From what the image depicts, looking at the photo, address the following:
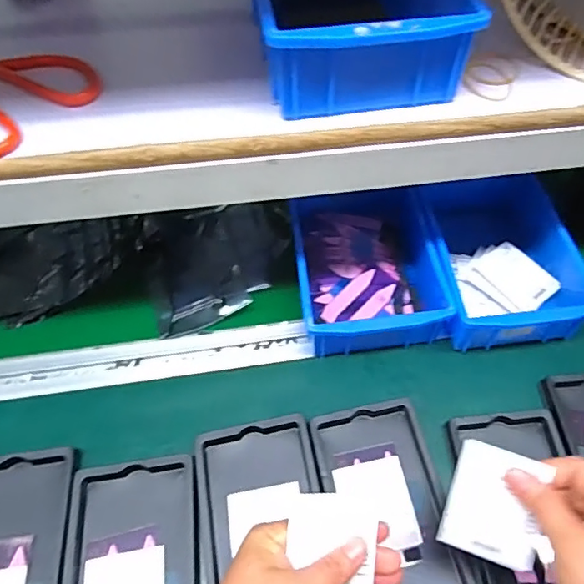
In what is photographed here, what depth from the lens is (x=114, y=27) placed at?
1.516ft

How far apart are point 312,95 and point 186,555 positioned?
13.25 inches

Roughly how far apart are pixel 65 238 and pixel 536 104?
454 millimetres

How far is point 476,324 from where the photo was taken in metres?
0.448

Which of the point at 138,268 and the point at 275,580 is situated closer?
the point at 275,580

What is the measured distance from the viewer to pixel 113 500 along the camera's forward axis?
43.2 cm

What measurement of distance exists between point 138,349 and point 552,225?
42.7 centimetres

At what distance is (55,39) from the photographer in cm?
44.8

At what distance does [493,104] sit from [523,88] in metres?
0.030

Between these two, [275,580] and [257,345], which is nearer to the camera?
[275,580]

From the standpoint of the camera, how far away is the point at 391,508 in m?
0.421

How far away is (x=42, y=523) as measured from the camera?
1.380ft

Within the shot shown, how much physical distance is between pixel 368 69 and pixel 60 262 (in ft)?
1.208

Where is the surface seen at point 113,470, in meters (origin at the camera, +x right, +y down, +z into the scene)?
(-0.142, 0.142, 0.440)

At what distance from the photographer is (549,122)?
34.5cm

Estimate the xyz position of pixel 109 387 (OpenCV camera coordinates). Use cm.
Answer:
(-16.3, 8.5, 49.1)

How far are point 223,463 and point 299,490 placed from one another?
6.6cm

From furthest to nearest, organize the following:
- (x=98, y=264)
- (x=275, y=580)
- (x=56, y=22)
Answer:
(x=98, y=264), (x=56, y=22), (x=275, y=580)

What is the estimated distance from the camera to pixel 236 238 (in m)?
0.567

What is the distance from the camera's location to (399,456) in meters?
0.442

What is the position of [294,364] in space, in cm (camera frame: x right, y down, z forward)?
(0.3, 6.8, 50.1)

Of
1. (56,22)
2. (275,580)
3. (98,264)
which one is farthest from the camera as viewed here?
(98,264)
